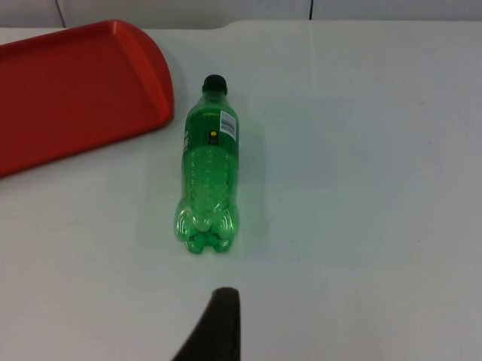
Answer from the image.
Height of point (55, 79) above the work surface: 0 millimetres.
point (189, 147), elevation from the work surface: 52 millimetres.
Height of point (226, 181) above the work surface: 48 millimetres.
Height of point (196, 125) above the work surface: 58 millimetres.
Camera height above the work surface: 391 millimetres.
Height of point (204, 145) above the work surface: 59 millimetres.
